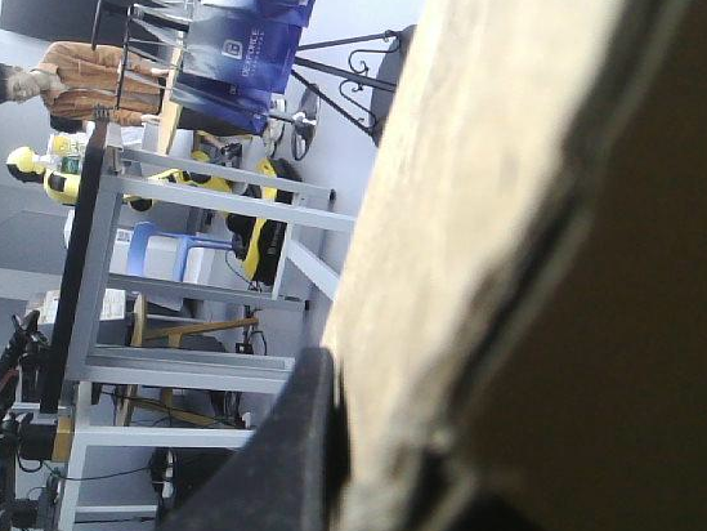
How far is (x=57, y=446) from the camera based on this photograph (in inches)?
57.25

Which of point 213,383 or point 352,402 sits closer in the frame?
point 352,402

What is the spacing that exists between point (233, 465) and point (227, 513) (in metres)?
0.011

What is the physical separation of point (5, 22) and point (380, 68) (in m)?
3.131

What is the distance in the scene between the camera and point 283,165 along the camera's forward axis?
318.5cm

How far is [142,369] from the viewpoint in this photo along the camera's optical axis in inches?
64.96

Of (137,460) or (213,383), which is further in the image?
(137,460)

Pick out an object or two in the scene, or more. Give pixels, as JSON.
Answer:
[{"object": "box", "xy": [554, 272]}]

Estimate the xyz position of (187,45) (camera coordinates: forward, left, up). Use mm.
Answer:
(1971, 523, 693)

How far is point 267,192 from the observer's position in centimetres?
277.1

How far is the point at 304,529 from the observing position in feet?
0.216

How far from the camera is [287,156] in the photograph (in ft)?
10.608

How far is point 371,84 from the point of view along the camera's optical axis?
7.577ft

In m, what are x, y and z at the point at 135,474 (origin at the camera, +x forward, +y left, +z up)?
(2.617, 0.874, -0.839)

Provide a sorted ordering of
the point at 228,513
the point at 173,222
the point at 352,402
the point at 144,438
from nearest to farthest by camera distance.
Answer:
the point at 228,513 < the point at 352,402 < the point at 144,438 < the point at 173,222

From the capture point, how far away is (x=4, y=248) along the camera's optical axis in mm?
4270

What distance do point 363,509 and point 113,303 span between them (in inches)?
113.70

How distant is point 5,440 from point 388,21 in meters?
1.849
